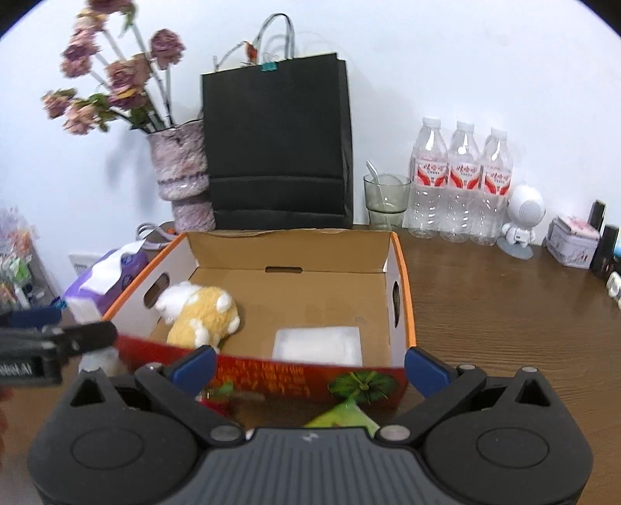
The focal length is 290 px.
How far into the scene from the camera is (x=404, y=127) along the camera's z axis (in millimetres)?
455

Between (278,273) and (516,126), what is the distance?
0.518 meters

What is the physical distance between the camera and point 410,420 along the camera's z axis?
0.201ft

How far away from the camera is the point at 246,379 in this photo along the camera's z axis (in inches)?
9.81

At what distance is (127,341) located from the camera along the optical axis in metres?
0.253

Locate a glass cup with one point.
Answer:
(385, 200)

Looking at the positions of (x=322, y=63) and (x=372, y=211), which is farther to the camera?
(x=372, y=211)

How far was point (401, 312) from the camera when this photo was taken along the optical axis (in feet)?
0.907

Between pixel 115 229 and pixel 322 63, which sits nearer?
pixel 322 63

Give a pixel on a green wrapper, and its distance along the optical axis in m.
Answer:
(346, 417), 0.226 m

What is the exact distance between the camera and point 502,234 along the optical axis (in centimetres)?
47.8

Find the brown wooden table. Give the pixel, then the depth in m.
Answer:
(486, 294), 0.372 m

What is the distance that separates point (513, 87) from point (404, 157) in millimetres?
272

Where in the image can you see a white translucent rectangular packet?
(318, 343)

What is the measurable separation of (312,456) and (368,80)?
1.796 feet

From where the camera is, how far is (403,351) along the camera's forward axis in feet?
0.783

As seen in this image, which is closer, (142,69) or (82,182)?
(142,69)

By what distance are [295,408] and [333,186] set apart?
329mm

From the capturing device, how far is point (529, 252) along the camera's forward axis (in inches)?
17.72

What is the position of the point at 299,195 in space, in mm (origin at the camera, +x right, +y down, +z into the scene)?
(-19, -141, 466)

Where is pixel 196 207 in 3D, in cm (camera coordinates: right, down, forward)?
(-23.7, -15.0, 55.0)
